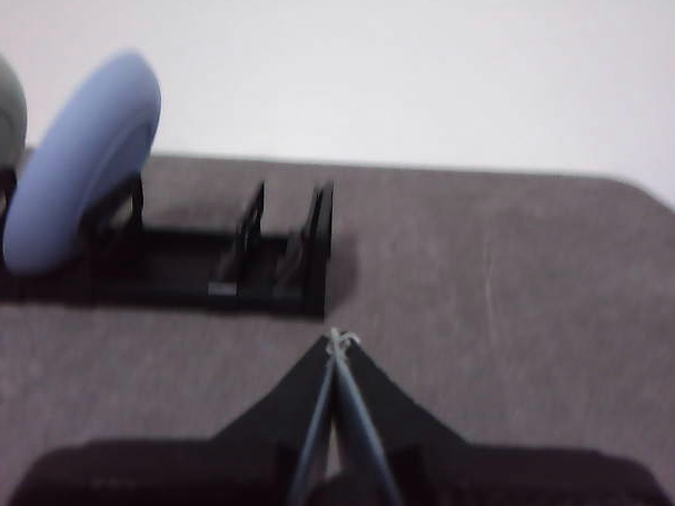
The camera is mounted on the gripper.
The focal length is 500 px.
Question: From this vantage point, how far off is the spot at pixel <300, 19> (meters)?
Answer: Measured from the camera, the spot at pixel <300, 19> is 0.666 meters away.

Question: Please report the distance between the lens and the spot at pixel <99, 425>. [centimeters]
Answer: The estimated depth of the spot at pixel <99, 425> from the camera is 29.3 centimeters.

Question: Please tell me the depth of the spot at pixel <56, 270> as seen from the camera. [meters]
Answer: The range from the camera to the spot at pixel <56, 270> is 0.389 meters.

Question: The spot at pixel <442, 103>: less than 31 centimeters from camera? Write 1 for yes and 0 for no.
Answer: 0

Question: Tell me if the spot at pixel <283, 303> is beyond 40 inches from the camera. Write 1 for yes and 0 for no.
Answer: 0

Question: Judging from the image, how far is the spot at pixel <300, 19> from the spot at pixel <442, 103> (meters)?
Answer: The direct distance between the spot at pixel <300, 19> and the spot at pixel <442, 103> works out to 0.225 meters.

